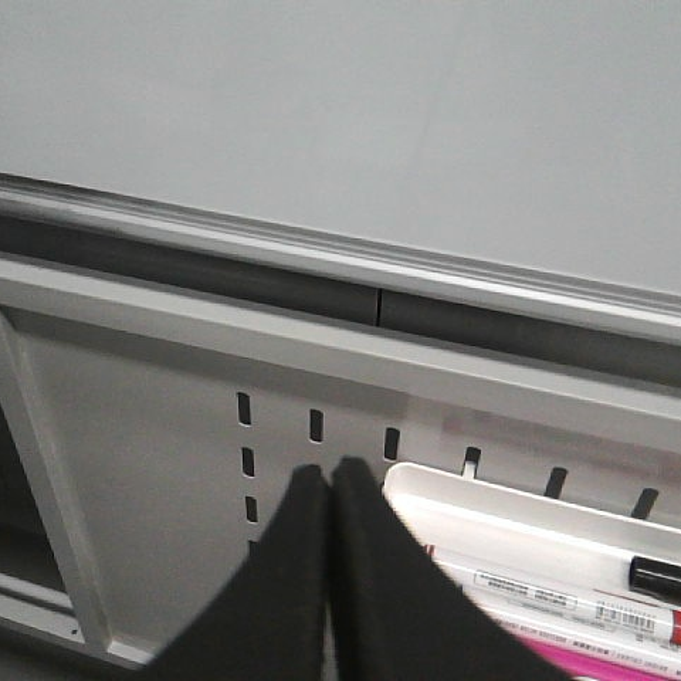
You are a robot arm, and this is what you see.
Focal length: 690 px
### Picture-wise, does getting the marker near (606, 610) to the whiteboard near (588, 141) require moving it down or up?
up

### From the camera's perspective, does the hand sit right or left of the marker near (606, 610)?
left

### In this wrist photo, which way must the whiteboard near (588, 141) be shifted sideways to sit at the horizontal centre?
left

